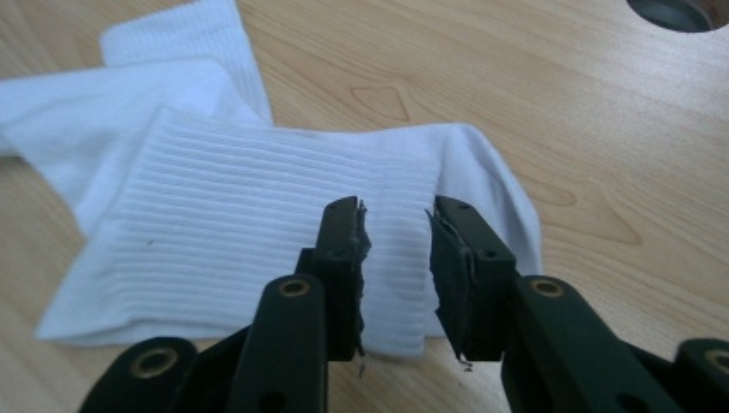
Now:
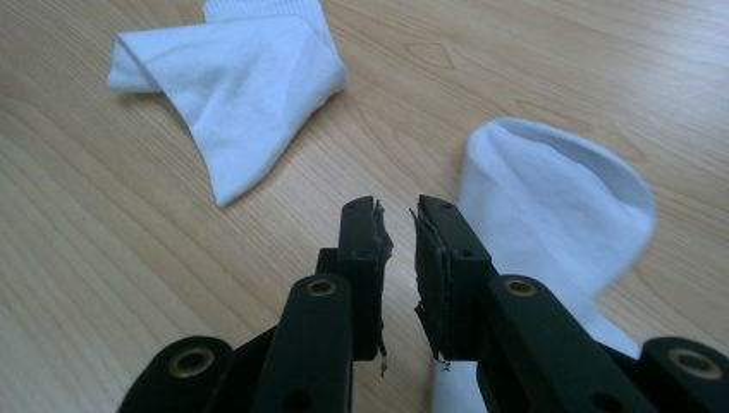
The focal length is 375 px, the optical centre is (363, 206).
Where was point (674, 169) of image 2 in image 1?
[675, 254]
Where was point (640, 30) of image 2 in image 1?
[625, 72]
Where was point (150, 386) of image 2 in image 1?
on the gripper
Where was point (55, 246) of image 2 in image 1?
out of view
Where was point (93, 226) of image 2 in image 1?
out of view
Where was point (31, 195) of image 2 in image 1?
out of view
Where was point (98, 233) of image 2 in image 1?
out of view
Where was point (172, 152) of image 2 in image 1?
[56, 235]
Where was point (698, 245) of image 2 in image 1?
hidden
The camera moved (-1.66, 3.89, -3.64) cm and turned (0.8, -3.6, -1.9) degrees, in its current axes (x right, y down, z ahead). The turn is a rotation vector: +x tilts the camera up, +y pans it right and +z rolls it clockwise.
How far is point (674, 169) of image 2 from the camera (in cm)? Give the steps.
Same point in image 1: (675, 254)
Lens distortion: small
Corrected for the turn = (675, 254) rotated by (-0.8, 3.6, 1.9) degrees = (716, 274)
Parallax in y = 274 − 169 = 105 px
Pixels from centre = 274 − 206 = 68 px
Depth = (focal length × move down − pixels from centre × move ahead) ÷ parallax = (375 × 3.89 − 68 × (-3.64)) ÷ 105 = (1458.75 − (-247.52)) ÷ 105 = 1706.27 ÷ 105 = 16.3 cm
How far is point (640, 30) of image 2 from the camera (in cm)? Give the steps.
Same point in image 1: (625, 72)
Lens distortion: small
Corrected for the turn = (625, 72) rotated by (-0.8, 3.6, 1.9) degrees = (665, 81)
Parallax in y = 81 − 30 = 51 px
Pixels from centre = 81 − 206 = -125 px
Depth = (focal length × move down − pixels from centre × move ahead) ÷ parallax = (375 × 3.89 − (-125) × (-3.64)) ÷ 51 = (1458.75 − 455) ÷ 51 = 1003.75 ÷ 51 = 19.7 cm
